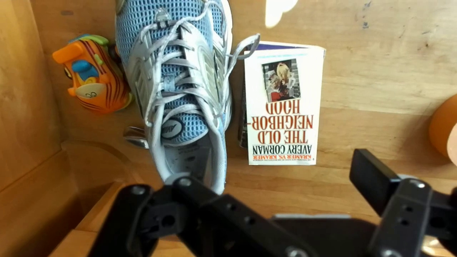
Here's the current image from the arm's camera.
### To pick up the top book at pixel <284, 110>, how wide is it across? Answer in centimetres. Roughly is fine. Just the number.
11

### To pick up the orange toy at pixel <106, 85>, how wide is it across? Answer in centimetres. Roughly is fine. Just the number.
7

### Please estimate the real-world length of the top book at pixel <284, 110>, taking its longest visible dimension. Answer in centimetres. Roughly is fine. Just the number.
18

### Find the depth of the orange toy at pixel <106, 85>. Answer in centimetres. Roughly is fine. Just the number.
39

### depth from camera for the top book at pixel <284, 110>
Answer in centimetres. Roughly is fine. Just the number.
38

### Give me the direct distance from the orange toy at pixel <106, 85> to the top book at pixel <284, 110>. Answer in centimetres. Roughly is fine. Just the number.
26

